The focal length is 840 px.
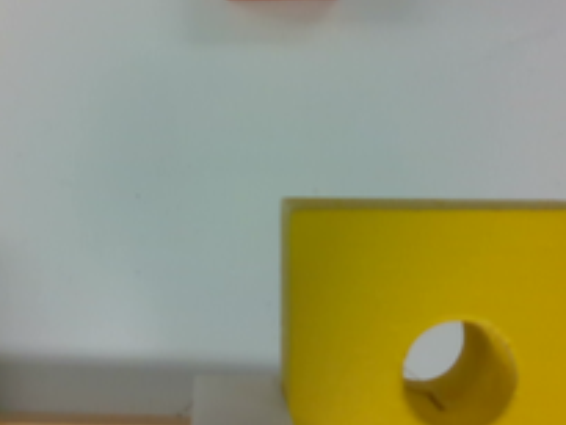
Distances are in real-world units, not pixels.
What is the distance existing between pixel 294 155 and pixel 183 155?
0.039 metres

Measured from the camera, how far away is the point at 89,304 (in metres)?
0.294

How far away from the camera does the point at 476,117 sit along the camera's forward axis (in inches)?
11.86

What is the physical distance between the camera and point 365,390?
121 millimetres

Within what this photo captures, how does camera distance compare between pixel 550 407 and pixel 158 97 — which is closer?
pixel 550 407

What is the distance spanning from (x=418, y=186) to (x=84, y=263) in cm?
12.0

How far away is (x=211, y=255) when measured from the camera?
29.7 cm

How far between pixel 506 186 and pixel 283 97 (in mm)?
85

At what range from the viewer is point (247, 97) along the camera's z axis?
0.963 ft

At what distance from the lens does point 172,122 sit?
29.2cm

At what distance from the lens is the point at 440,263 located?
120 millimetres

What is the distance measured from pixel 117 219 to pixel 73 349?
0.157 ft

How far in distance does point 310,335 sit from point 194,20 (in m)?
0.192

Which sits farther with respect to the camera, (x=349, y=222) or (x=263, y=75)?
(x=263, y=75)

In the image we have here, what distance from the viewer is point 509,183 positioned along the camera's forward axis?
0.997ft

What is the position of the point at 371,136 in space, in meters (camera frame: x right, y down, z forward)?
(0.031, -0.027, 0.298)

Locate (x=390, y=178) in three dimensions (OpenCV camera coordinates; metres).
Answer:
(0.038, -0.012, 0.300)

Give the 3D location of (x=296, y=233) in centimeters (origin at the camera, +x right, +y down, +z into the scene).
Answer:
(0.2, 0.3, 12.0)

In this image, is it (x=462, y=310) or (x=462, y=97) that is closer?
(x=462, y=310)

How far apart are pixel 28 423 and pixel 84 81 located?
0.380 feet

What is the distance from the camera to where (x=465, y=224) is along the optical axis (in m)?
0.120
